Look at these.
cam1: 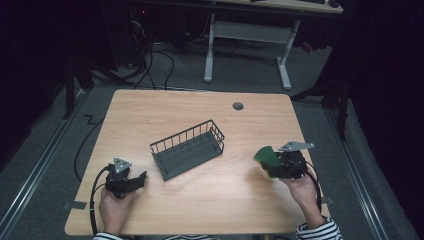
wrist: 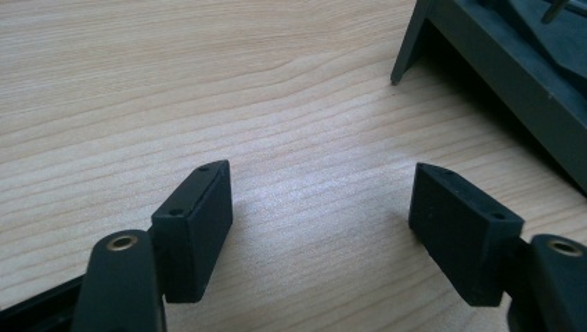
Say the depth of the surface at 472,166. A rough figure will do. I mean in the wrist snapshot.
12 cm

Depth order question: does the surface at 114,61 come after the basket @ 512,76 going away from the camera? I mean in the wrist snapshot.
Yes

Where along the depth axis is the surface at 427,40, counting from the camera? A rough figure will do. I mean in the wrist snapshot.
14 cm

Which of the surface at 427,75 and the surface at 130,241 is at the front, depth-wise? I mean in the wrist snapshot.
The surface at 130,241

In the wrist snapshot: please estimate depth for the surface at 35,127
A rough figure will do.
13 cm

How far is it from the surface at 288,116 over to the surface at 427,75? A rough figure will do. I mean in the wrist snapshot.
7 cm

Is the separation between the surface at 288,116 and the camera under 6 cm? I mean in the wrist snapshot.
No

